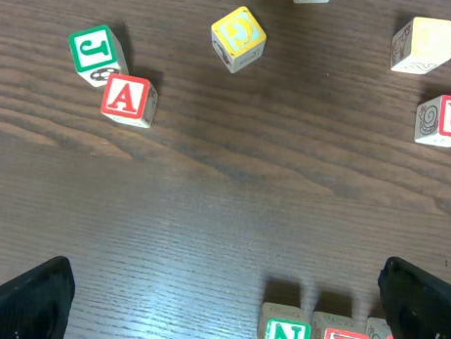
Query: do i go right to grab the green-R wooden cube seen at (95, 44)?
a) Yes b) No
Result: b
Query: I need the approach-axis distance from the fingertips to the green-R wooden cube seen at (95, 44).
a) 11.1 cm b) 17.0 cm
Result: b
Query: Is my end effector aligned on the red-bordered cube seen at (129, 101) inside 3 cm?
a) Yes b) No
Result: b
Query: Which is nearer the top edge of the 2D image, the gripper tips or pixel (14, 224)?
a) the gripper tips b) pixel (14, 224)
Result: b
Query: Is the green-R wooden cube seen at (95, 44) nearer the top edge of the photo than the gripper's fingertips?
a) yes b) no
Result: a
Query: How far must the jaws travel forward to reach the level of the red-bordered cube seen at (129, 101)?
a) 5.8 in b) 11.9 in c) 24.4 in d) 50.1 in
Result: a
